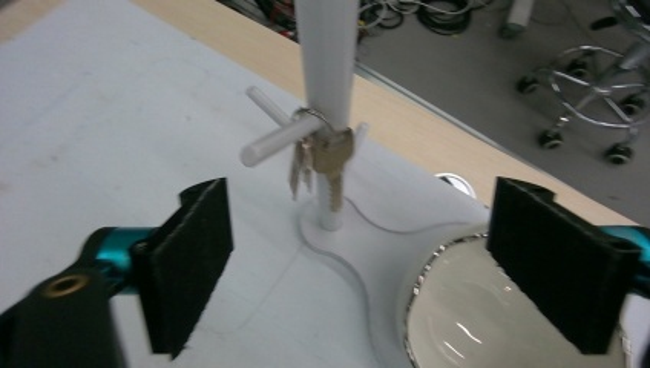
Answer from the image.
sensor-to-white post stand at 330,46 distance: 11 cm
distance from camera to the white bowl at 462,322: 27 cm
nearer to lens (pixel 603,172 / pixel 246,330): pixel 246,330
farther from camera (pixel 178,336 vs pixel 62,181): pixel 62,181
